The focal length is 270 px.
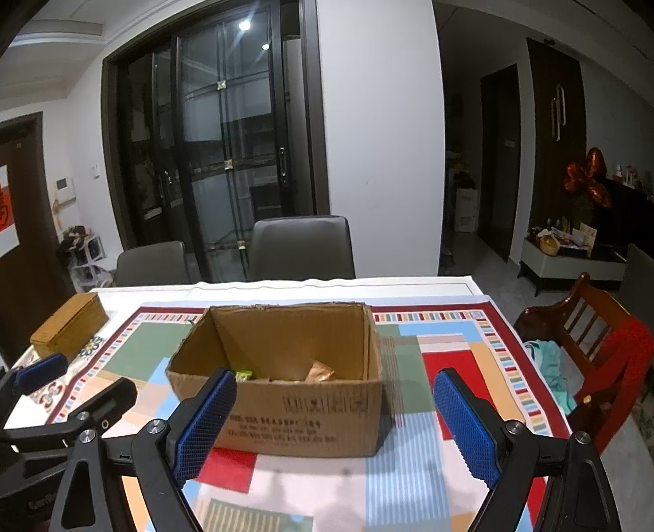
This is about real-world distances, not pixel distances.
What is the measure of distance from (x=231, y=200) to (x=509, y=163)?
2.68 meters

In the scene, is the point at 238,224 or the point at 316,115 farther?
the point at 238,224

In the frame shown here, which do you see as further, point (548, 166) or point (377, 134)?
point (548, 166)

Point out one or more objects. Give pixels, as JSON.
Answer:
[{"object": "whole red wooden chair", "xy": [596, 354]}]

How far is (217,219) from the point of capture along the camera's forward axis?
163.9 cm

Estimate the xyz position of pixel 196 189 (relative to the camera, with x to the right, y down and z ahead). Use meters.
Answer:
(-0.828, -0.502, 1.566)

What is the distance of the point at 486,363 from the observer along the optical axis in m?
0.41

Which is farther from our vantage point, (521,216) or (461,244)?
(461,244)

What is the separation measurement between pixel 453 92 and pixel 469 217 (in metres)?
1.83

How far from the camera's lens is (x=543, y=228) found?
6.097ft

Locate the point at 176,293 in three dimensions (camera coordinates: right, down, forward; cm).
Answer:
(-46.8, 7.7, 75.7)

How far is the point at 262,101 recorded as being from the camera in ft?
4.28

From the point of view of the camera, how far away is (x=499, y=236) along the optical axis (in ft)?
8.67

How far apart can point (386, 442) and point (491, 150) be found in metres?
3.44

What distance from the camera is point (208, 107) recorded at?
52.51 inches

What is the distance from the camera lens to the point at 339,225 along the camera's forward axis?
96.4cm

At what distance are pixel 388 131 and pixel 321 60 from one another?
1.663 ft

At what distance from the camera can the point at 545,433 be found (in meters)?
0.25
